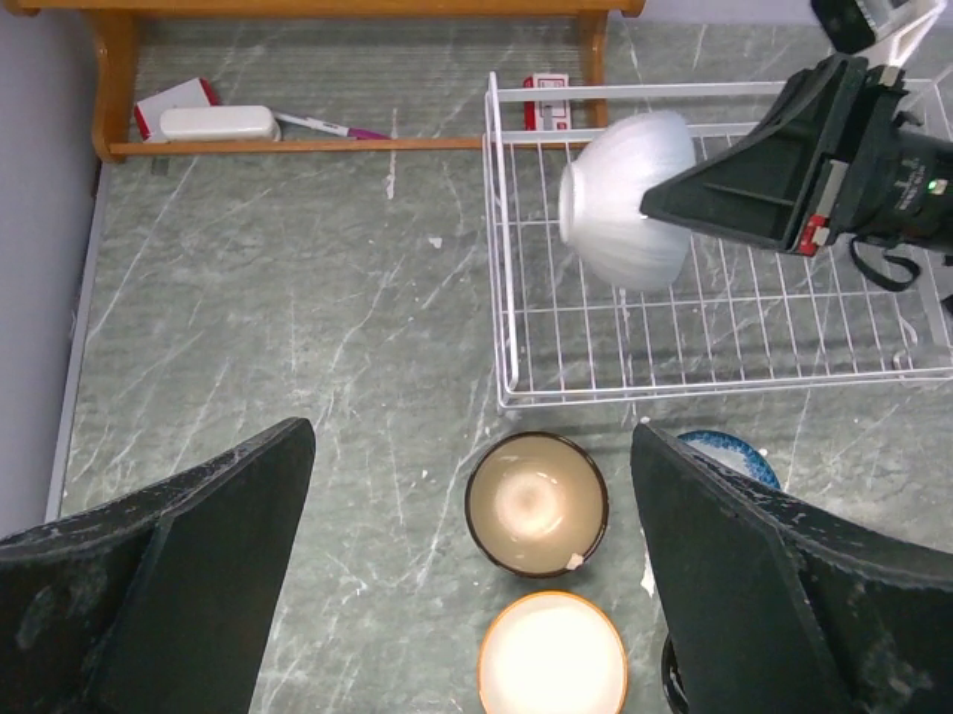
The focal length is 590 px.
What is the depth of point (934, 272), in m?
0.59
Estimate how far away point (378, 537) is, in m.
0.50
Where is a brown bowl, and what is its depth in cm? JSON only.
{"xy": [538, 497], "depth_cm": 50.3}
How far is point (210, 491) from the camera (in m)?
0.10
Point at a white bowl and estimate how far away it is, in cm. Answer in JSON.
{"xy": [551, 650], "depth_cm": 46.0}
